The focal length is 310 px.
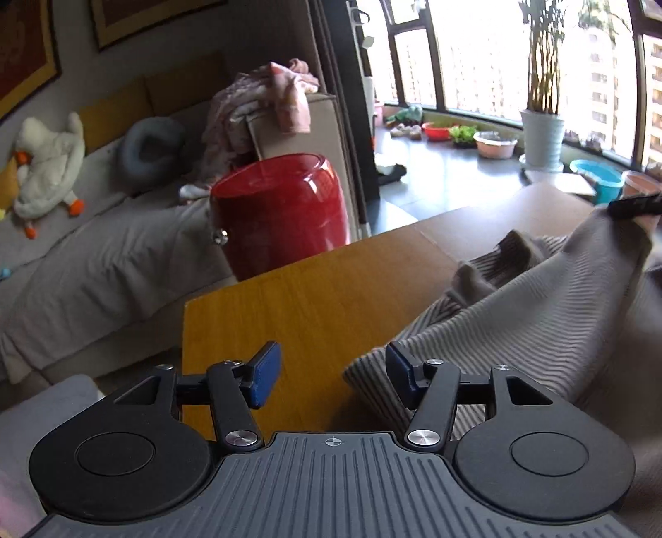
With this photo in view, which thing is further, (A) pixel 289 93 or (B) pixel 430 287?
(A) pixel 289 93

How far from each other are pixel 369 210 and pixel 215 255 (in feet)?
2.947

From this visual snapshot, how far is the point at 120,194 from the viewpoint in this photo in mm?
1064

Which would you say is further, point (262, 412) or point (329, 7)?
point (329, 7)

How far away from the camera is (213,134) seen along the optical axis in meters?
0.764

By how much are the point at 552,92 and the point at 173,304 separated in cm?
219.8

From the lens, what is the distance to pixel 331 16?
95.4 cm

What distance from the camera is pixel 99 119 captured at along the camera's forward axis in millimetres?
995

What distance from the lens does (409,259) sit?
0.301 m

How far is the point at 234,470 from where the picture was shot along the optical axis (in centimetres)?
5.0

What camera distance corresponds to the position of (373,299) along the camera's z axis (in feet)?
0.871

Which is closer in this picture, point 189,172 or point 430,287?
point 430,287

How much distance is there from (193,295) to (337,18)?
4.010 feet

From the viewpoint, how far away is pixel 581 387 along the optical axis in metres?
0.133

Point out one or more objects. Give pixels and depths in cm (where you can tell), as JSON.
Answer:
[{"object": "goose plush", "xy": [50, 174]}, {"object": "grey sofa", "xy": [104, 257], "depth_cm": 70.7}, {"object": "red stool", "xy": [281, 211], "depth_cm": 48.9}, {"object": "grey-and-white striped garment", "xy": [538, 315], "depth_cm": 18.2}, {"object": "wooden table", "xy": [298, 306], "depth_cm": 27.6}]

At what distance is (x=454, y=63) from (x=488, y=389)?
10.113 ft

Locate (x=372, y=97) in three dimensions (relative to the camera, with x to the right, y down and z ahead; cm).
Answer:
(23.8, -102.9, 160.2)

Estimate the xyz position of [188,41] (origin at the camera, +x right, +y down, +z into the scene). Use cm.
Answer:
(-68.6, -111.1, 105.5)
